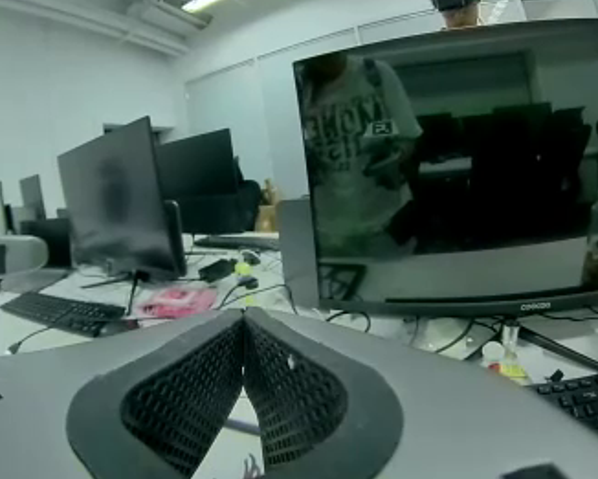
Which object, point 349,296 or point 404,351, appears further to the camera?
point 349,296

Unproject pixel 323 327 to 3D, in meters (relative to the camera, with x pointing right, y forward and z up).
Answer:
(0.009, 0.100, -0.031)

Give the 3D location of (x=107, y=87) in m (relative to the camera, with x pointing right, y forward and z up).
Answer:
(-2.226, 2.417, 1.728)

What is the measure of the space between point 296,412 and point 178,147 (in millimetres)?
1012

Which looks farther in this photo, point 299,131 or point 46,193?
point 299,131

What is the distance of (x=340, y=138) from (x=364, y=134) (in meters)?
0.031

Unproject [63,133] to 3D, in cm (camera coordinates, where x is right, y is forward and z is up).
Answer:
(-240.2, 205.7, 100.1)

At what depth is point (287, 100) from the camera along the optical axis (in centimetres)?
287.9

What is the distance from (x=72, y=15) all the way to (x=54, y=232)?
2.517 meters

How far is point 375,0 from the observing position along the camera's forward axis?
2191 millimetres

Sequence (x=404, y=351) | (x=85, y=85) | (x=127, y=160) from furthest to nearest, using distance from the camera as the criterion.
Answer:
(x=85, y=85)
(x=127, y=160)
(x=404, y=351)

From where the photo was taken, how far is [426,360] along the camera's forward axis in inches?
3.12

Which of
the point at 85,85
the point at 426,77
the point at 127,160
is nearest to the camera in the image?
the point at 426,77

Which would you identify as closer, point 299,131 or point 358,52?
point 358,52

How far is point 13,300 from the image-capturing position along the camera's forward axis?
1.897ft

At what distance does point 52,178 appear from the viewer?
2.033 metres

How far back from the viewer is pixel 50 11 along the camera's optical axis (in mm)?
1350

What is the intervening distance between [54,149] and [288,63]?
8.988 ft

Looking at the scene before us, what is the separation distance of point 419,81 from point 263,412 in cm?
35.2

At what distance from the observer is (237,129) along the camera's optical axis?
3.204 metres

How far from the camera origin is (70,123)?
2.110 m

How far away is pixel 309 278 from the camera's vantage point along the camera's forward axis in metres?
0.588

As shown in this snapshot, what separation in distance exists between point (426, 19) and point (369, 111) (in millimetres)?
2874
